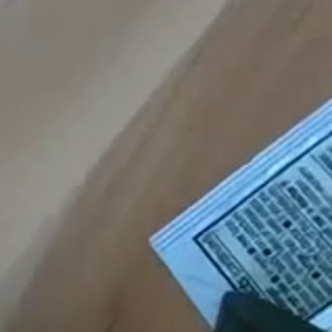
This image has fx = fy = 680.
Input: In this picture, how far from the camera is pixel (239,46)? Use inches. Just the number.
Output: 4.7
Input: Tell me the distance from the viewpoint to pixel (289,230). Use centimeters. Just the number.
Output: 10.9
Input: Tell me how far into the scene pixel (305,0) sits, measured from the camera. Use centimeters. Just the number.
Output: 12.1
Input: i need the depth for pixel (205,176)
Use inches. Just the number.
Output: 4.4
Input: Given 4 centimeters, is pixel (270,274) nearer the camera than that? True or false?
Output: false
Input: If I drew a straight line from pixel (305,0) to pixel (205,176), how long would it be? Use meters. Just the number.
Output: 0.035
